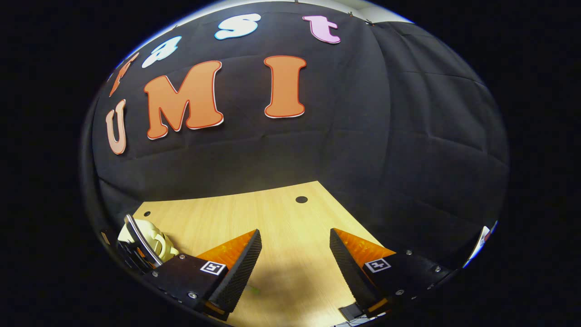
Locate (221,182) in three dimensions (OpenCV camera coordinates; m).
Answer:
(-0.315, 0.078, 0.609)

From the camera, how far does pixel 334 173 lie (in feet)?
2.51

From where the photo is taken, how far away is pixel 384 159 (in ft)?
1.90

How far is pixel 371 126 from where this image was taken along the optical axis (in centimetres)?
56.5

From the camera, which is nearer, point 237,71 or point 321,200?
point 237,71

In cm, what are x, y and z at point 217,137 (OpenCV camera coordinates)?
(-28.3, -13.3, 50.6)

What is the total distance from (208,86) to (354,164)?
30.24 inches

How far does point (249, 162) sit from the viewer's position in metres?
0.60

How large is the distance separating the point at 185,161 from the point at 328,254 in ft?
2.14

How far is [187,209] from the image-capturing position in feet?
1.74

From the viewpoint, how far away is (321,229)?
0.43 m

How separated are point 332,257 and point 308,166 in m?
0.48

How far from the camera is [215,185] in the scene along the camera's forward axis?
60.7 centimetres

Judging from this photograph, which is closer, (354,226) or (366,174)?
(354,226)

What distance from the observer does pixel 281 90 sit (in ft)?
1.61

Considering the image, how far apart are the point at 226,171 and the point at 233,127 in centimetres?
22.0

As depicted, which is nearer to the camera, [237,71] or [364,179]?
[237,71]

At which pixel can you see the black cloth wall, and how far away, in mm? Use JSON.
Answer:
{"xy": [363, 136], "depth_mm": 611}

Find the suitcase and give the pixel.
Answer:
(152, 236)

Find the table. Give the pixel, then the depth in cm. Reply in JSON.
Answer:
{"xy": [254, 213], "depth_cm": 52.3}
